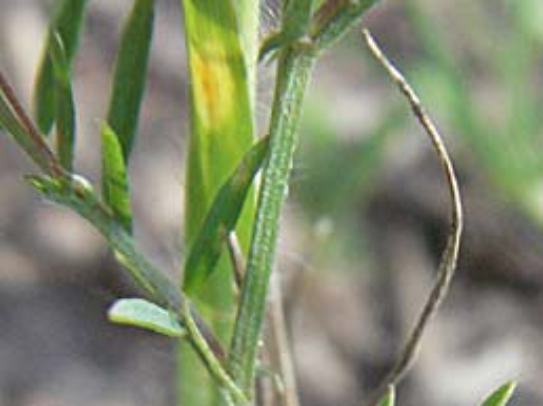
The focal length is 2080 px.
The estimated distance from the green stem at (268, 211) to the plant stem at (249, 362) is 1.2cm.
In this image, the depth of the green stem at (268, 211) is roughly 14.3cm.
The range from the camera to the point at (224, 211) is 14.8cm.
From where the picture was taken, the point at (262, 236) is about 14.5cm away.
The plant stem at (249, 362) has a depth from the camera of 15.0cm.
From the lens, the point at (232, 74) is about 15.1cm away.
